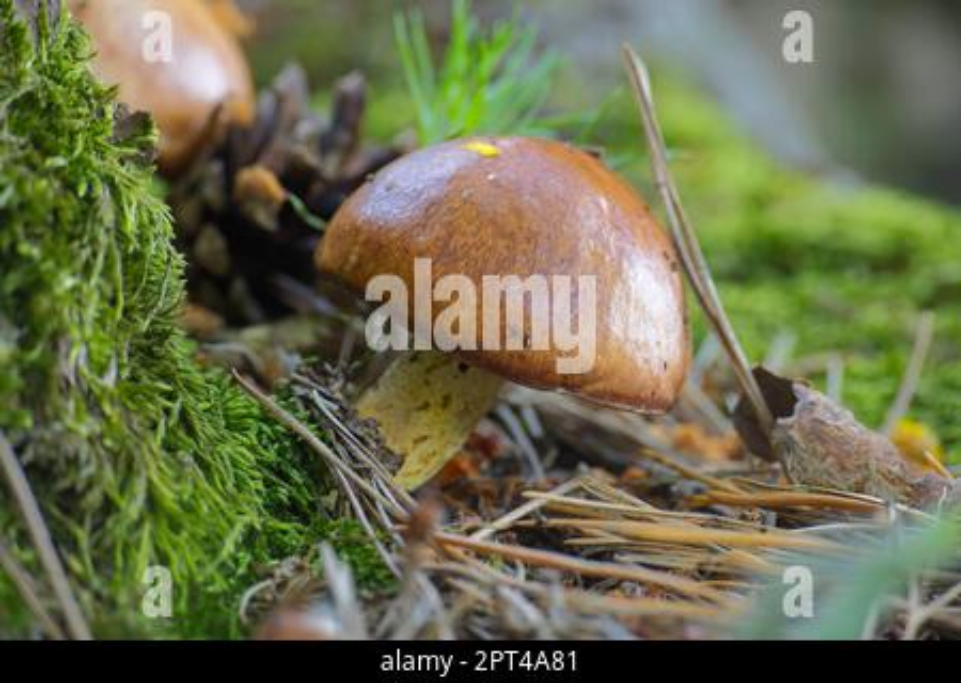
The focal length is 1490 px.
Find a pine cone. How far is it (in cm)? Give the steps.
Location: (270, 199)
Edges: (208, 308), (351, 73)
Apparent size = sqrt((351 - 208)^2 + (308 - 73)^2) = 275 px
Physical size ≈ 5.0 cm
Distance = focal length * physical size / apparent size = 1490 * 5.0 / 275 = 27.1 cm
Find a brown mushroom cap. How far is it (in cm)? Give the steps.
Location: (530, 240)
Edges: (372, 180), (688, 342)
Apparent size = sqrt((688 - 372)^2 + (342 - 180)^2) = 355 px
Physical size ≈ 4.8 cm
Distance = focal length * physical size / apparent size = 1490 * 4.8 / 355 = 20.1 cm
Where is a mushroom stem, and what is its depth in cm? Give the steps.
Location: (428, 410)
Edges: (391, 449), (468, 366)
Apparent size = sqrt((468 - 391)^2 + (449 - 366)^2) = 113 px
Physical size ≈ 1.7 cm
Distance = focal length * physical size / apparent size = 1490 * 1.7 / 113 = 22.4 cm
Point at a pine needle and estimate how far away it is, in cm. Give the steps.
Location: (692, 242)
Edges: (624, 45), (765, 430)
Apparent size = sqrt((765 - 624)^2 + (430 - 45)^2) = 410 px
Physical size ≈ 6.4 cm
Distance = focal length * physical size / apparent size = 1490 * 6.4 / 410 = 23.3 cm
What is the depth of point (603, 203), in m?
0.206
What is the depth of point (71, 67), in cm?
18.8
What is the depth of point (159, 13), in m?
0.262
